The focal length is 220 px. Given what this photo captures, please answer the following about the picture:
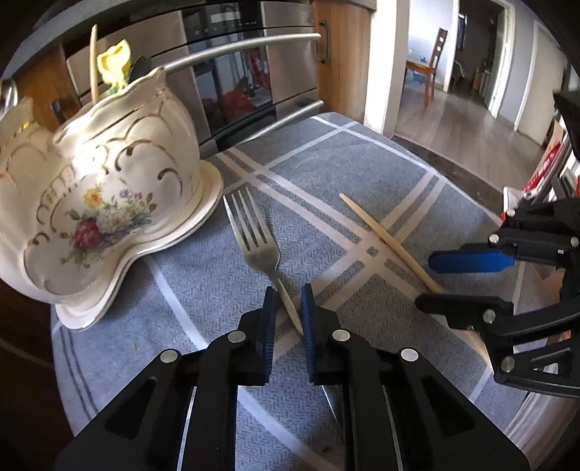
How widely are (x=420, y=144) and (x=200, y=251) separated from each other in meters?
1.436

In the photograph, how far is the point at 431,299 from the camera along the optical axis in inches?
4.11

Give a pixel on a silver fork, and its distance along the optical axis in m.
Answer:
(254, 236), 0.156 m

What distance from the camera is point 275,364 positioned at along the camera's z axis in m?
0.107

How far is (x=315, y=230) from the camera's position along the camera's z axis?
0.156 m

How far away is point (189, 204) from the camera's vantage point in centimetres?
13.5

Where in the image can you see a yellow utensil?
[114,63]

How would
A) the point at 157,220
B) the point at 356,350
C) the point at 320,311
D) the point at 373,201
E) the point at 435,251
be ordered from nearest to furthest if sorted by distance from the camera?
1. the point at 356,350
2. the point at 320,311
3. the point at 157,220
4. the point at 435,251
5. the point at 373,201

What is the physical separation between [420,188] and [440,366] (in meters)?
0.149

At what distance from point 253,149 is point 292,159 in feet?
0.156

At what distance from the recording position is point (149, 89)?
2.98 inches

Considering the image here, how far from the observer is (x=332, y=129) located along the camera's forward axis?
0.783 ft

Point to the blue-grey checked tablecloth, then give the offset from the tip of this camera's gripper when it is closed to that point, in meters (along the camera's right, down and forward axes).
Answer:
(363, 174), offset (0.066, -0.094, 0.059)

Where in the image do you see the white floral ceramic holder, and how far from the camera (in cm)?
[109, 188], 8.2 cm

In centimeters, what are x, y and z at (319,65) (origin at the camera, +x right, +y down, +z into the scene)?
(8.7, -52.4, 51.7)

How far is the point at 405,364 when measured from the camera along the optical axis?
6.0 cm

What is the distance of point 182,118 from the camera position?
0.349 feet

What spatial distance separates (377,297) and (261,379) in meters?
0.088

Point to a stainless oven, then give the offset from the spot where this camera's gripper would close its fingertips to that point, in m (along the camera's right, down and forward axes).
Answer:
(236, 73), offset (-0.111, -0.378, 0.226)

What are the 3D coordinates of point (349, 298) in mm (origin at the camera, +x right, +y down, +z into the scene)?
(35, 35, 126)

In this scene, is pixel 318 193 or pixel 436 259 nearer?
pixel 436 259

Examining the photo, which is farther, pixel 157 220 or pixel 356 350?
pixel 157 220
